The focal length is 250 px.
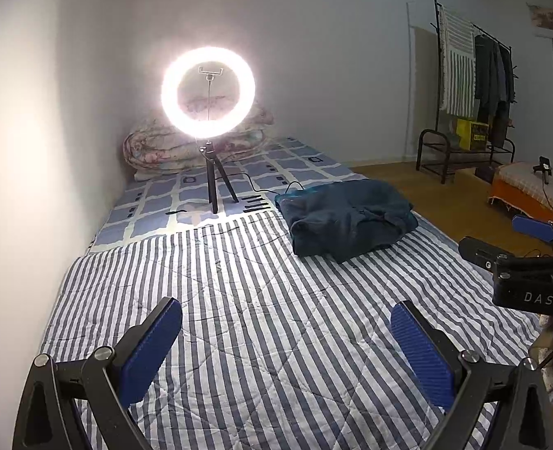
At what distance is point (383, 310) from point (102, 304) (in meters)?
0.552

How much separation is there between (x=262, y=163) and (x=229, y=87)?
0.525 m

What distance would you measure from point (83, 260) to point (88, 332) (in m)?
0.285

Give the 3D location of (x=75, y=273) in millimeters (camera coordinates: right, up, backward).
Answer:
(-537, -124, -504)

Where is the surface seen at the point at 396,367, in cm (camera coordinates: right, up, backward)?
(16.6, -19.9, -28.2)

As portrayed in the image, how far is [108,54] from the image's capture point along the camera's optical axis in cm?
80.6

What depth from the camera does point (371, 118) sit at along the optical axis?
1.866 m

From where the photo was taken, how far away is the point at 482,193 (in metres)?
1.388

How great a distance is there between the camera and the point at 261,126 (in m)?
1.232

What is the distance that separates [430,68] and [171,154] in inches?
94.09

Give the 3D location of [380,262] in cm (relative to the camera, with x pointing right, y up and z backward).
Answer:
(21.8, -7.9, -49.5)

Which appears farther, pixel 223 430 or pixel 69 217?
pixel 69 217

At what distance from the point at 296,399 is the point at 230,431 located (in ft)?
0.315

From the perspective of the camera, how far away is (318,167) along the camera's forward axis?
42.10 inches

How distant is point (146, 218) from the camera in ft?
2.465

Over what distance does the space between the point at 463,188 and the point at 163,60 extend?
2273mm

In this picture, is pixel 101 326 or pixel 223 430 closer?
pixel 223 430

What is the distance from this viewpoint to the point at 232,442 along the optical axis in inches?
8.46

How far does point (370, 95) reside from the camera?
1.765 meters

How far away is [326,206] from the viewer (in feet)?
1.975

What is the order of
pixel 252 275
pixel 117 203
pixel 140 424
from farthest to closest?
1. pixel 117 203
2. pixel 252 275
3. pixel 140 424

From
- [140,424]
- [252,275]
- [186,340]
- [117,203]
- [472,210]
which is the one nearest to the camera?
[140,424]

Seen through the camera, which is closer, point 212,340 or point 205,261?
point 212,340
